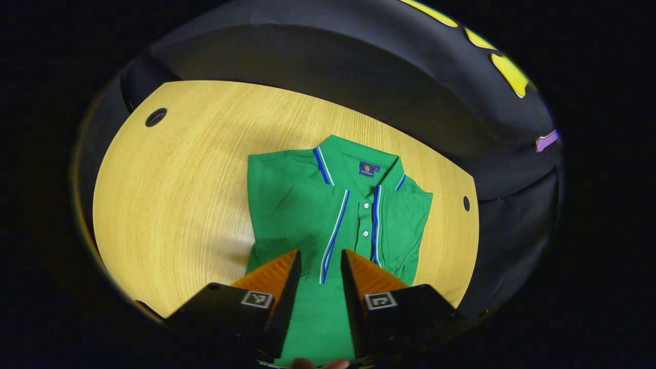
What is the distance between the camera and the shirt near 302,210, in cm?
20.2
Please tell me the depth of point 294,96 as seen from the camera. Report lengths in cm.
26.9
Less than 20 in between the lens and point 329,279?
Yes.
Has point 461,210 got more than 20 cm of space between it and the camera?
Yes.
